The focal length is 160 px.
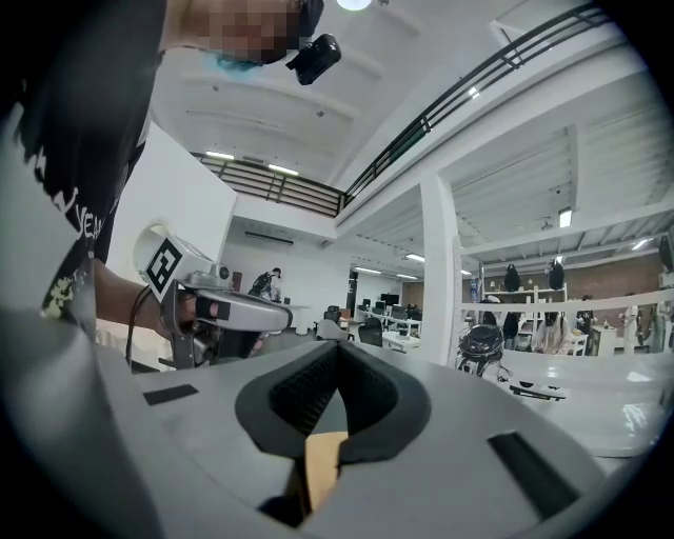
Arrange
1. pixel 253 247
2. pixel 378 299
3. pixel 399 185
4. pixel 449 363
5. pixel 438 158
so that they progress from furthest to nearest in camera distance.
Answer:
pixel 378 299 → pixel 253 247 → pixel 399 185 → pixel 438 158 → pixel 449 363

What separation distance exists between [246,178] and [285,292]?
299.5 cm

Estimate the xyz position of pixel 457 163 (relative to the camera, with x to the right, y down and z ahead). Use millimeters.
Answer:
(1058, -907, 1085)

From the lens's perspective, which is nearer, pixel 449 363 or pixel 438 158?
pixel 449 363

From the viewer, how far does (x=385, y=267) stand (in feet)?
18.496

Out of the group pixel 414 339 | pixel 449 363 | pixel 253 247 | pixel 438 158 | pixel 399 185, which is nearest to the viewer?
pixel 449 363

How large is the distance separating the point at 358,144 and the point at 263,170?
243.8 centimetres

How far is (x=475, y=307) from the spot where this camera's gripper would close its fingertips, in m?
1.303

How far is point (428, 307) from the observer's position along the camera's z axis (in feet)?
3.917

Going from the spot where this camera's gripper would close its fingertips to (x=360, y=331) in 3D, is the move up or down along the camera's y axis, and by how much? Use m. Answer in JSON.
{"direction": "down", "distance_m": 0.933}

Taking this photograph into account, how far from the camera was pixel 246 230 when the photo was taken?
157.41 inches

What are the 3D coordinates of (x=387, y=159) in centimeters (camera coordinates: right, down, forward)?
(83.9, -183.8, 241.3)

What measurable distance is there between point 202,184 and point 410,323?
5427 mm

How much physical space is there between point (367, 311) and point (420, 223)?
3.890 m

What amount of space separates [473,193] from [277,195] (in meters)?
3.559

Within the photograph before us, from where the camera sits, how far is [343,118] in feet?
11.633

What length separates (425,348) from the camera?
1.120 meters

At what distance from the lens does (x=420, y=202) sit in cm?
191.1

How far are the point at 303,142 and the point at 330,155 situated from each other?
1019 mm

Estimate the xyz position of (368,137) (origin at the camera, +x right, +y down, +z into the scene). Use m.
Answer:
(0.712, -3.093, 3.223)

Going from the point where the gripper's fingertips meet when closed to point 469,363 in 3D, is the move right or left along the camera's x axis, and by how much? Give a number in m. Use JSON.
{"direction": "right", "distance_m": 0.936}

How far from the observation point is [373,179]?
2801 mm

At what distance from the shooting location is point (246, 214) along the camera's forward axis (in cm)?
284.9

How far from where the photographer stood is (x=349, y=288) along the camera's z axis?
217.75 inches

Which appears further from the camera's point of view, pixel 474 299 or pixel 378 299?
pixel 378 299

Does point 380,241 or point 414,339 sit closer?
point 414,339

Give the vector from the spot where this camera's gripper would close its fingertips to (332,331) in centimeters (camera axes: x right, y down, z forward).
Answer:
(-7.9, 85.5, 201.7)
